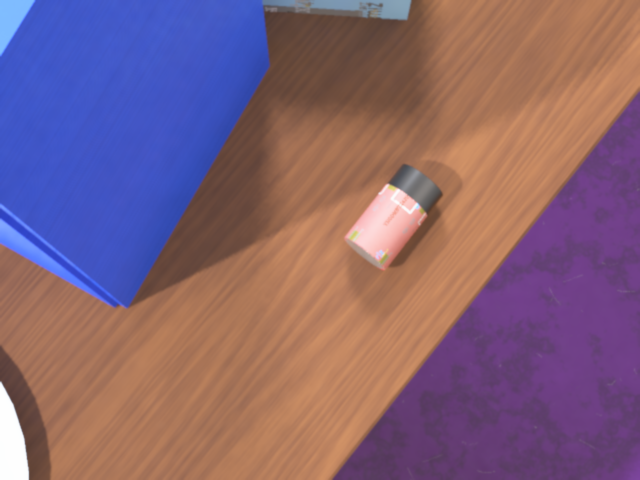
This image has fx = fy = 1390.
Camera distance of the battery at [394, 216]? 86.6 cm
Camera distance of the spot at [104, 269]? 76.5 cm
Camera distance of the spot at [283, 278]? 89.3 cm
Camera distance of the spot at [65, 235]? 64.7 cm
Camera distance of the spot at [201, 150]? 84.7 cm
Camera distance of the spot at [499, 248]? 89.6 cm
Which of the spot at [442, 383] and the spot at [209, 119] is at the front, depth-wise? The spot at [209, 119]
